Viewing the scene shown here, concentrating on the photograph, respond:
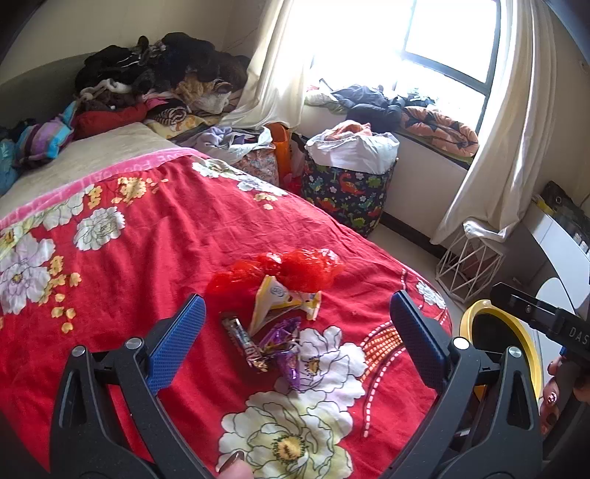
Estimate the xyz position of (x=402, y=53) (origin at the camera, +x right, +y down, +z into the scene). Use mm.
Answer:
(1015, -1701, 1442)

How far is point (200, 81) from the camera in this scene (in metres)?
1.18

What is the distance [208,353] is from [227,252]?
0.15m

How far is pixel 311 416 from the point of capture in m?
0.16

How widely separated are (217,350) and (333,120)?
1638 millimetres

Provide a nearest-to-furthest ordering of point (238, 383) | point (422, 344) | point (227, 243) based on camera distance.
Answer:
point (422, 344) < point (238, 383) < point (227, 243)

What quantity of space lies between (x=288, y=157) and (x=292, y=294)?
58.42 inches

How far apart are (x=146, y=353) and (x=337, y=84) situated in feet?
6.86

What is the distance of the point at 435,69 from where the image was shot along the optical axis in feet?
4.38

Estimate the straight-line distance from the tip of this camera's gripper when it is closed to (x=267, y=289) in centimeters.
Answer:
9.1

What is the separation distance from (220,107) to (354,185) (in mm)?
1096

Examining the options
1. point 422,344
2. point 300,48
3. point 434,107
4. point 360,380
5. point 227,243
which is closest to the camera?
point 422,344

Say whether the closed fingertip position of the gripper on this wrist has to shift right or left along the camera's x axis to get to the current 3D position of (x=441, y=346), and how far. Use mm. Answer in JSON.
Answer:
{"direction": "right", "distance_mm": 55}

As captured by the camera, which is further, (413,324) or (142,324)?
(142,324)

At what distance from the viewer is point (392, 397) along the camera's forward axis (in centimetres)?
18.3

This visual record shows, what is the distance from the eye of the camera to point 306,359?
0.22 metres

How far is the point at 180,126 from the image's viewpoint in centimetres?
126.0

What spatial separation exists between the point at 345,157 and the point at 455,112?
3.396 ft

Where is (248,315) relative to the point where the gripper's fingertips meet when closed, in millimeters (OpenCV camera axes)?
(-49, 52, 99)

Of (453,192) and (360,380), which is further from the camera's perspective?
(453,192)

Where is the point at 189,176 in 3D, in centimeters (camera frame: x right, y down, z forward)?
(-24.3, -13.5, 47.3)

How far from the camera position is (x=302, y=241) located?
1.191 ft

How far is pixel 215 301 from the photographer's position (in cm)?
23.4

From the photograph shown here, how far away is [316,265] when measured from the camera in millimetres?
229

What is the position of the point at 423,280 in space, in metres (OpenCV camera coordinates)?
(0.232, 0.082, 0.355)

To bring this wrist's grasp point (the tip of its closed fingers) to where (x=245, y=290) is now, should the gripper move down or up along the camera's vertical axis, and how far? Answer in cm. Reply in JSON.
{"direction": "down", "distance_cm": 2.3}

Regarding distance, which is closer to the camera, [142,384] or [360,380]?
[142,384]
